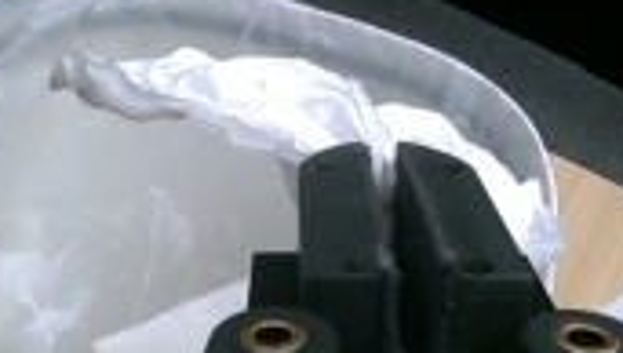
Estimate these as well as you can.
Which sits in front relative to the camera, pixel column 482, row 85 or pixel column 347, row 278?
pixel column 347, row 278
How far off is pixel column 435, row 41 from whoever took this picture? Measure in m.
1.773 metres
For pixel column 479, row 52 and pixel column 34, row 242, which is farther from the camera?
pixel column 479, row 52
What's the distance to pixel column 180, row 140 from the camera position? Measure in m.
0.336 metres
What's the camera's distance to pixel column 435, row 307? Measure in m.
0.083 metres
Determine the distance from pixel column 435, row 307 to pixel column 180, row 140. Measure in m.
0.264 metres
